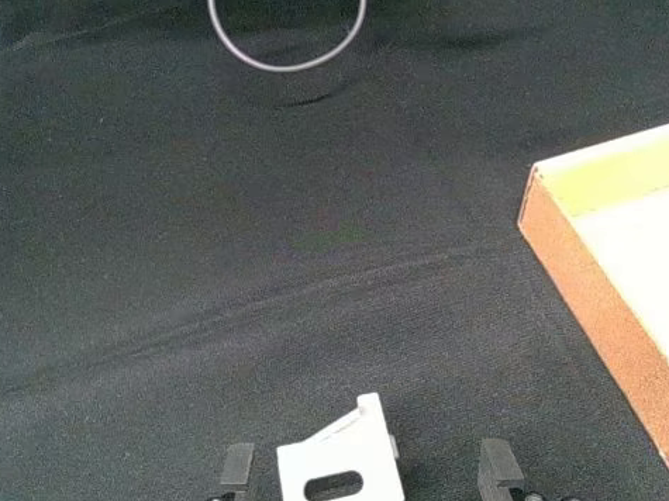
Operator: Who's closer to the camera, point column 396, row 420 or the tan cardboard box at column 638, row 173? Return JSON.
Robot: {"answer": "point column 396, row 420"}
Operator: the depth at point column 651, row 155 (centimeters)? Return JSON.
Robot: {"answer_cm": 24.7}
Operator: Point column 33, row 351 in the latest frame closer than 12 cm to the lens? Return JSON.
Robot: {"answer": false}
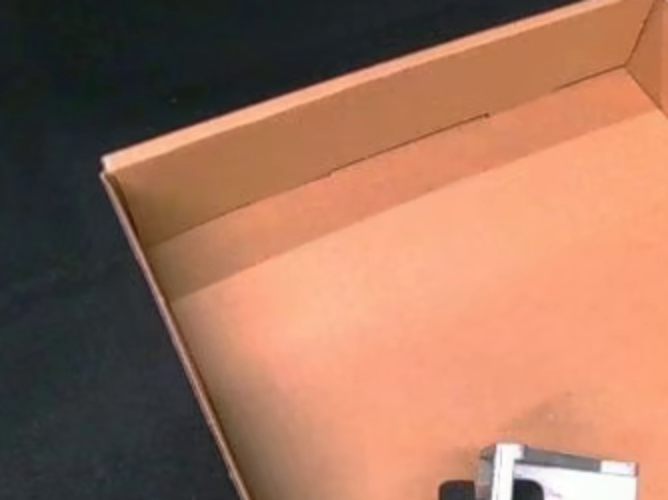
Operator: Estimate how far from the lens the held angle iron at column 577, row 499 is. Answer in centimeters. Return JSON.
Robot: {"answer_cm": 15.2}
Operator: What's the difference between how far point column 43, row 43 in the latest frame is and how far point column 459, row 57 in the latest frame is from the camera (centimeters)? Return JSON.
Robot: {"answer_cm": 4.2}
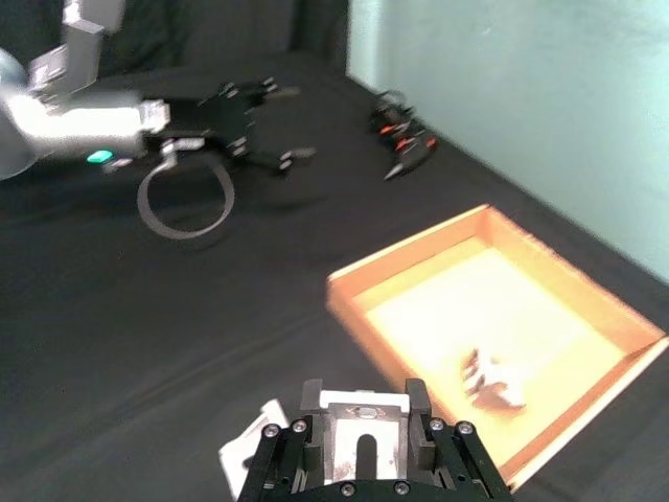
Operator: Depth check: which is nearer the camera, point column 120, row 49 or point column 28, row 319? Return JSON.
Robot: {"answer": "point column 28, row 319"}
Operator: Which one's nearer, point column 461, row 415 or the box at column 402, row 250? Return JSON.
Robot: {"answer": "point column 461, row 415"}
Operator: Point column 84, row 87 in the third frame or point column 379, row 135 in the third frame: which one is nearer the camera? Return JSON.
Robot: {"answer": "point column 84, row 87 in the third frame"}
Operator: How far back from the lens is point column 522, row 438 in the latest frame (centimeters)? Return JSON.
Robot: {"answer_cm": 30.3}
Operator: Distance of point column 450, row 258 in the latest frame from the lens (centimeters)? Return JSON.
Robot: {"answer_cm": 43.4}
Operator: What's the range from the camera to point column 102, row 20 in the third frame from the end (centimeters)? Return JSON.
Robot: {"answer_cm": 39.2}
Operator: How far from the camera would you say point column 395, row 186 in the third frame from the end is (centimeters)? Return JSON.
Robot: {"answer_cm": 28.4}
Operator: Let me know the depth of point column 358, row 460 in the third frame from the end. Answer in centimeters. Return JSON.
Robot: {"answer_cm": 19.5}
